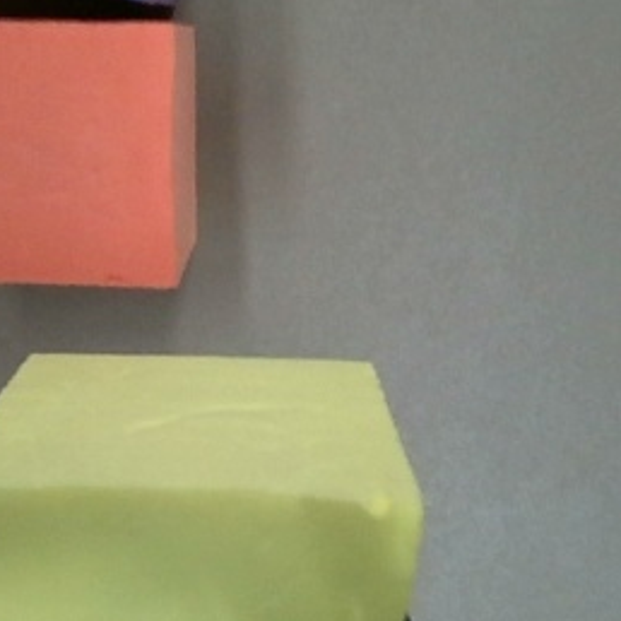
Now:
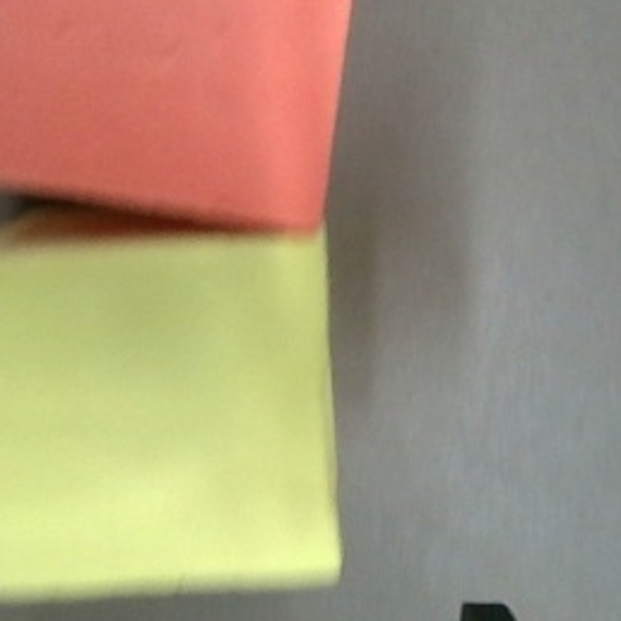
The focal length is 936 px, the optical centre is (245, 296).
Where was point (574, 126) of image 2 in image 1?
[373, 137]
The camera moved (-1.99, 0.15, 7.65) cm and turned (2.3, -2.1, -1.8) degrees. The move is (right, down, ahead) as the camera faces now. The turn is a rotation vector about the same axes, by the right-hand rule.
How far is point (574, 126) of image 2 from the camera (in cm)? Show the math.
In image 1: (373, 137)
Lens distortion: small
With the camera's turn undone = (373, 137) rotated by (-2.3, 2.1, 1.8) degrees = (412, 179)
Shift in x = 412 - 574 = -162 px
Pixels from centre = 412 - 245 = 167 px
Depth = (focal length * move right - pixels from centre * move ahead) / shift = (936 * (-1.99) - 167 * 7.65) / (-162) = (-1862.64 - 1277.55) / (-162) = -3140.19 / (-162) = 19.4 cm
